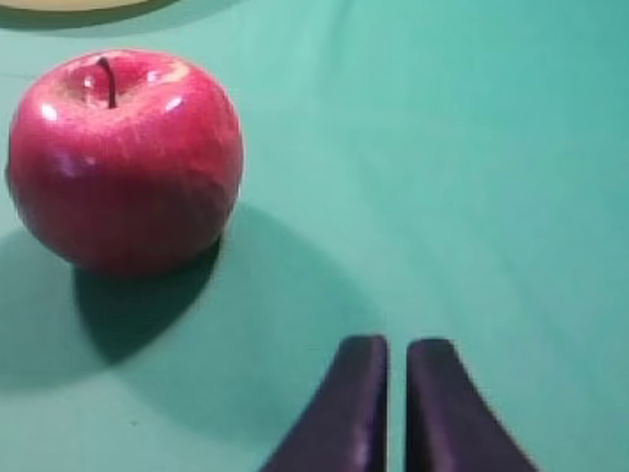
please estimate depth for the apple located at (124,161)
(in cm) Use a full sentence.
The camera is separated from the apple located at (124,161) by 27.8 cm.
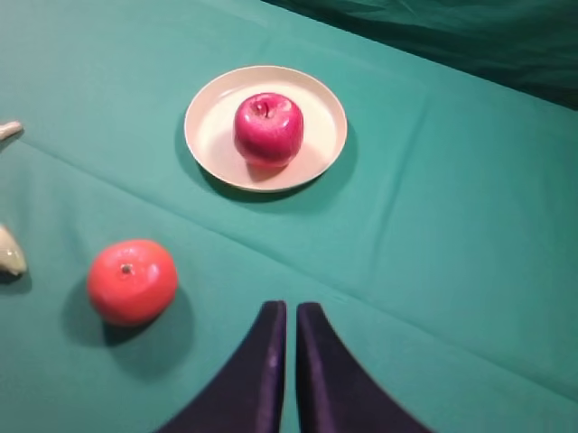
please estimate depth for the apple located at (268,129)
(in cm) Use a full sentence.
The camera is separated from the apple located at (268,129) by 44.0 cm.
